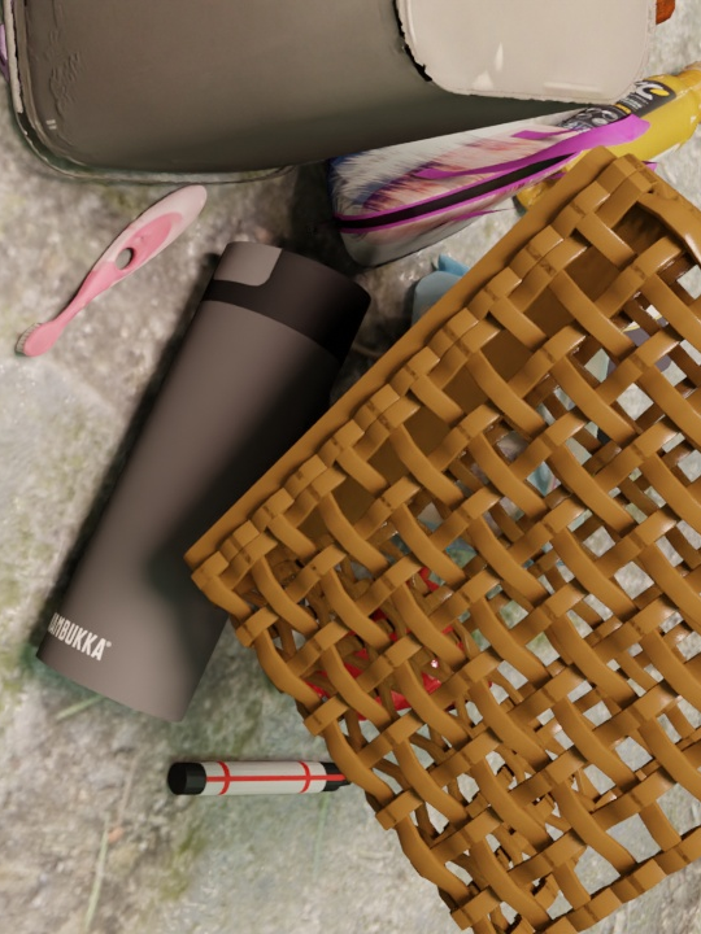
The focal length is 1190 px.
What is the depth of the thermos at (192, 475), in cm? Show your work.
Edges: (307, 257), (101, 696)
Real size across the line of sight ≈ 25.2 cm
Size in the image = sqrt((307 - 101)^2 + (696 - 257)^2) = 485 px
Distance = focal length * real size / size in the image = 1190 * 25.2 / 485 = 61.8 cm
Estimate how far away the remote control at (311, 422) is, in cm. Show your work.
Edges: (328, 392), (300, 604)
Real size across the line of sight ≈ 12.5 cm
Size in the image = sqrt((328 - 300)^2 + (604 - 392)^2) = 214 px
Distance = focal length * real size / size in the image = 1190 * 12.5 / 214 = 69.5 cm
